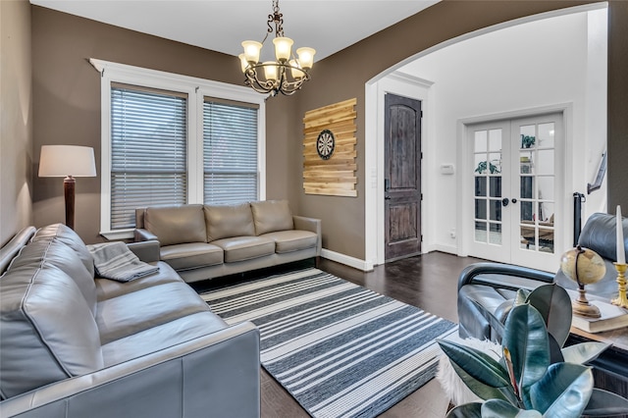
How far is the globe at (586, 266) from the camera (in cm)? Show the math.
Opposite edges: (560, 266), (606, 266)
Physical span ≈ 18.8 cm
Span in pixels = 606 − 560 = 46 px
Focal length ≈ 310 px
Distance from the camera = focal length × physical span / span in pixels = 310 × 18.8 / 46 = 126.7 cm
